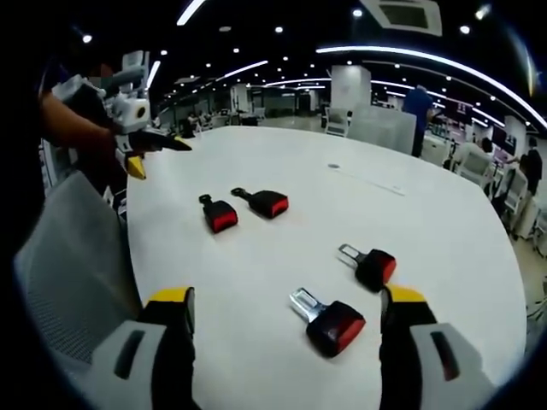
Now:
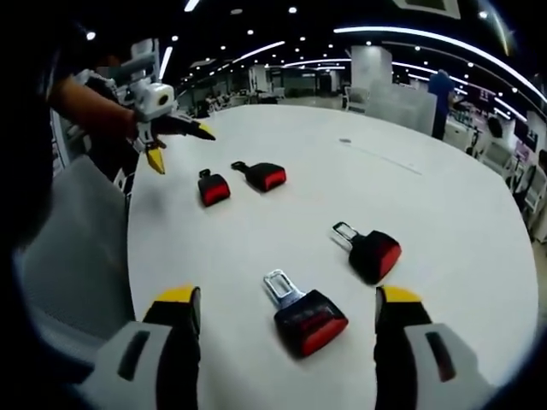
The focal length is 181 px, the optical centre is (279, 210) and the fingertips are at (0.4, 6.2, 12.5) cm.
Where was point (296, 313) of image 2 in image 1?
[323, 321]
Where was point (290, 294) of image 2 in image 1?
[315, 306]
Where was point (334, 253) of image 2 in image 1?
[342, 270]
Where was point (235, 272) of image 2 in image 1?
[259, 292]
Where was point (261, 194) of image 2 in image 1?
[266, 220]
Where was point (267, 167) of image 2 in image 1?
[270, 195]
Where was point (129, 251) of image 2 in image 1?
[135, 272]
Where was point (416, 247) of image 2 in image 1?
[410, 261]
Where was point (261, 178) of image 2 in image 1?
[268, 206]
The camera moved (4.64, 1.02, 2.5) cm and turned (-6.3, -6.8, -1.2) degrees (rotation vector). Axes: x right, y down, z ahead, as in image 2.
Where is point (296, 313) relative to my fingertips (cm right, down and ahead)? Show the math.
Match in image 1: (323, 321)
Lens distortion: too large to triangulate
Depth by eye ~ 12.1 cm
Right of the camera ~ 1.3 cm
Down from the camera ~ 7.8 cm
From the fingertips = (right, down, depth) - fingertips = (1.3, 7.8, 12.1) - (0.4, 6.2, 12.5) = (0.9, 1.6, -0.4) cm
Is that point where the fingertips would close? maybe
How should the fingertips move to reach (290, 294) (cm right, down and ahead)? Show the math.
Match in image 1: (315, 306)
Lens distortion: significant, but it mostly cancels in the depth
With the camera's turn undone = (315, 306) rotated by (6.3, 6.8, 1.2) degrees = (334, 285)
Shift in x = 334 - 290 = 44 px
Pixels from centre = 334 - 279 = 55 px
Depth = (focal length * move right - pixels from centre * move ahead) / shift = (181 * 4.64 - 55 * 2.5) / 44 = (839.84 - 137.5) / 44 = 702.34 / 44 = 16.0 cm
Right of the camera ~ 1.1 cm
Down from the camera ~ 8.0 cm
From the fingertips = (right, down, depth) - fingertips = (1.1, 8.0, 16.0) - (0.4, 6.2, 12.5) = (0.7, 1.8, 3.5) cm
Is that point where the fingertips would close? no
